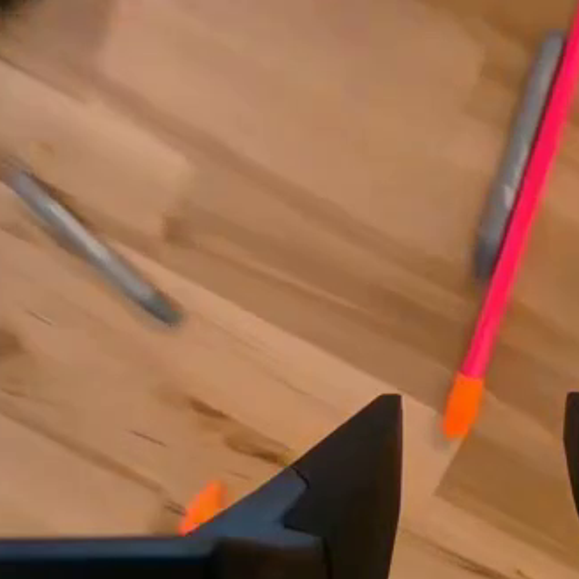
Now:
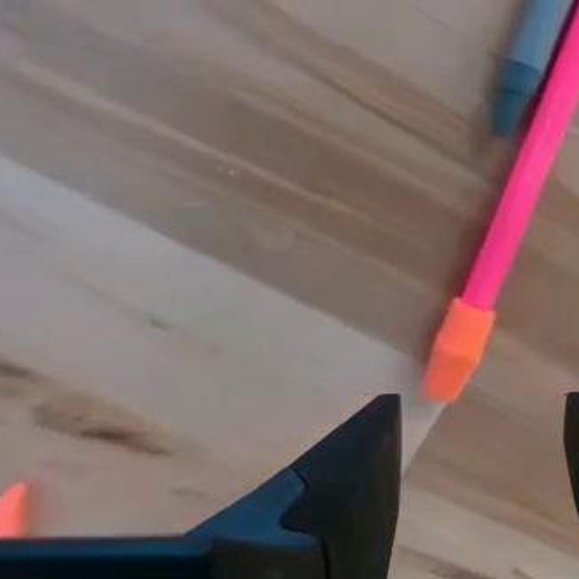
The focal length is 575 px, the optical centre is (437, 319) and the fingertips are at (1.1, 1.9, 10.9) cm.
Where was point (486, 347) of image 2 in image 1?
[480, 402]
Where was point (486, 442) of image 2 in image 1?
[487, 469]
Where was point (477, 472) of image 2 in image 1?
[483, 491]
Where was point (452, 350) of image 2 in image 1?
[459, 404]
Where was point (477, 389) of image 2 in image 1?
[478, 432]
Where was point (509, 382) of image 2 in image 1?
[498, 428]
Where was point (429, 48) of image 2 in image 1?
[435, 231]
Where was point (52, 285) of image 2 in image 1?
[243, 366]
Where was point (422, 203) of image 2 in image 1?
[436, 318]
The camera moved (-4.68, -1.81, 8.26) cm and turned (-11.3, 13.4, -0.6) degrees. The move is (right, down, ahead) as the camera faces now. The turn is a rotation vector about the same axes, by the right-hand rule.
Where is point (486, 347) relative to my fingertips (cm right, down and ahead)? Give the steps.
Same point in image 1: (480, 402)
Lens distortion: small
Without the rotation = (480, 402) rotated by (11.3, -13.4, 0.6) degrees = (344, 287)
Shift in x = 344 - 486 = -142 px
Pixels from centre = 344 - 437 = -93 px
Depth = (focal length * move right - pixels from centre * move ahead) / shift = (575 * (-4.68) - (-93) * 8.26) / (-142) = (-2691 - (-768.18)) / (-142) = -1922.82 / (-142) = 13.5 cm
Right of the camera = (x - centre x) * depth / focal length = (486 - 437) * 13.5 / 575 = 1.2 cm
Down from the camera = (y - centre y) * depth / focal length = (347 - 319) * 13.5 / 575 = 0.7 cm
From the fingertips = (right, down, depth) - fingertips = (1.2, 0.7, 13.5) - (1.1, 1.9, 10.9) = (0.1, -1.2, 2.6) cm
Between the fingers? no
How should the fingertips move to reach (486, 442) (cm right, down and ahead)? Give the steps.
Same point in image 1: (487, 469)
Lens distortion: small
Without the rotation = (487, 469) rotated by (11.3, -13.4, 0.6) degrees = (351, 352)
Shift in x = 351 - 486 = -135 px
Pixels from centre = 351 - 437 = -86 px
Depth = (focal length * move right - pixels from centre * move ahead) / shift = (575 * (-4.68) - (-86) * 8.26) / (-135) = (-2691 - (-710.36)) / (-135) = -1980.64 / (-135) = 14.7 cm
Right of the camera = (x - centre x) * depth / focal length = (486 - 437) * 14.7 / 575 = 1.3 cm
Down from the camera = (y - centre y) * depth / focal length = (442 - 319) * 14.7 / 575 = 3.1 cm
From the fingertips = (right, down, depth) - fingertips = (1.3, 3.1, 14.7) - (1.1, 1.9, 10.9) = (0.2, 1.2, 3.8) cm
Between the fingers? no
